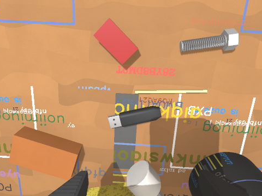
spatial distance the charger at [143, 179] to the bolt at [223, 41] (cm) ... 14.3
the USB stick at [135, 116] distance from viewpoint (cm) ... 19.3
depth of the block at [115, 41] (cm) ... 16.5
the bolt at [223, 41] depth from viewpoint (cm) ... 17.0
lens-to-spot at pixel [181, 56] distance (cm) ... 18.5
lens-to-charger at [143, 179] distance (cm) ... 18.5
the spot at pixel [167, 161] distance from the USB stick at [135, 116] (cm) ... 6.8
